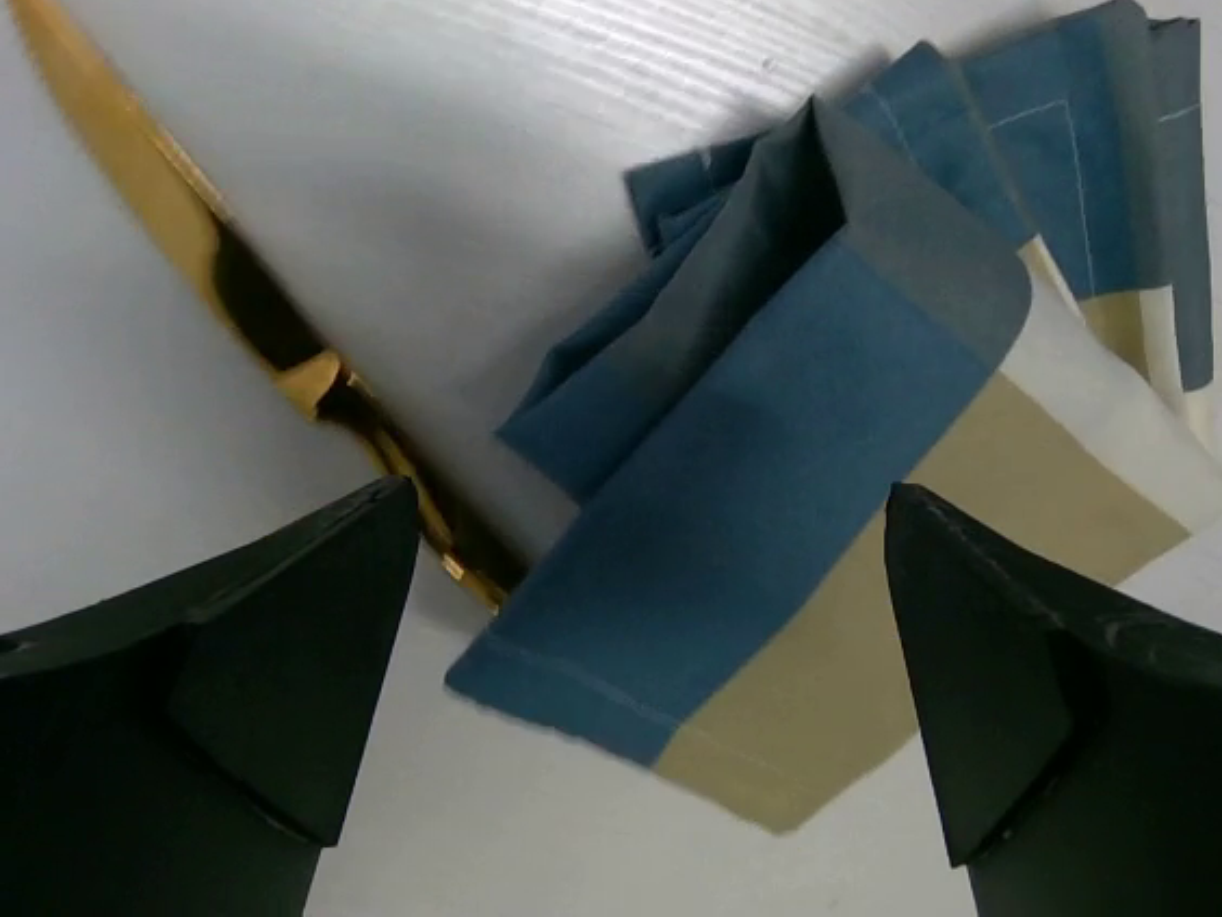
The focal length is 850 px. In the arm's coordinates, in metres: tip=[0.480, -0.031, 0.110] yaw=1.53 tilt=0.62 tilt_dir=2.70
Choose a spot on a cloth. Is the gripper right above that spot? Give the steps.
Cloth: at (874, 300)
Spot straight below the gripper: (603, 421)
Gap right in the picture ≈ 0.056 m
Gap up in the picture ≈ 0.027 m
Picture right, in the arm's axes = (cos(yaw), sin(yaw)) = (cos(1.53), sin(1.53)) = (0.041, 0.999)
Picture up, in the arm's axes = (-sin(yaw), cos(yaw)) = (-0.999, 0.041)
Move = gap right × picture right + gap up × picture up = 0.056 × (0.041, 0.999) + 0.027 × (-0.999, 0.041) = (-0.025, 0.057) m
Target = tip + move = (0.480, -0.031) + (-0.025, 0.057) = (0.455, 0.026) m
Distance to move = √((-0.025)² + 0.057²) = 0.062 m
Lined up (within 0.02 m)? 0.062 ≥ 0.02, so no
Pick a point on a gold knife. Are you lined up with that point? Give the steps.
Gold knife: at (141, 159)
Spot straight below the gripper: (603, 421)
Gap right in the picture ≈ -0.098 m
Gap up in the picture ≈ 0.055 m
Picture right, in the arm's axes = (cos(yaw), sin(yaw)) = (cos(1.53), sin(1.53)) = (0.041, 0.999)
Picture up, in the arm's axes = (-sin(yaw), cos(yaw)) = (-0.999, 0.041)
Move = gap right × picture right + gap up × picture up = -0.098 × (0.041, 0.999) + 0.055 × (-0.999, 0.041) = (-0.059, -0.096) m
Target = tip + move = (0.480, -0.031) + (-0.059, -0.096) = (0.421, -0.127) m
Distance to move = √((-0.059)² + (-0.096)²) = 0.113 m
Lined up (within 0.02 m)? 0.113 ≥ 0.02, so no
